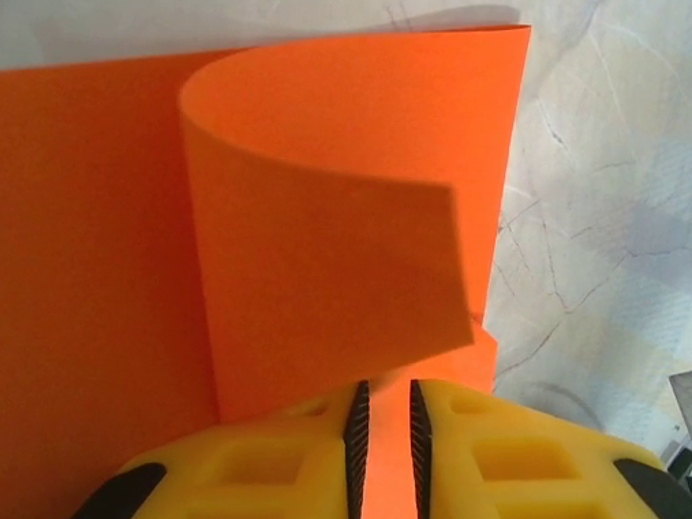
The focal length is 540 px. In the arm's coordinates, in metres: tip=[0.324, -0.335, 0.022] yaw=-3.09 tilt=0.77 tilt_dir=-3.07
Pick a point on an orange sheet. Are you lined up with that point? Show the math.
Orange sheet: at (341, 183)
Going straight down, the gripper lands at: (384, 404)
Error right in the image: about -0.007 m
Error up in the image: about 0.043 m
Image right, in the arm's axes = (cos(yaw), sin(yaw)) = (cos(-3.09), sin(-3.09)) = (-0.999, -0.052)
Image up, in the arm's axes = (-sin(yaw), cos(yaw)) = (0.052, -0.999)
Move = error right * image right + error up * image up = -0.007 * (-0.999, -0.052) + 0.043 * (0.052, -0.999) = (0.009, -0.043) m
Goal = tip + move = (0.324, -0.335) + (0.009, -0.043) = (0.333, -0.378) m
Distance to move = sqrt(0.009^2 + (-0.043)^2) = 0.044 m
Lined up (within 0.02 m)? 0.044 >= 0.02, so no
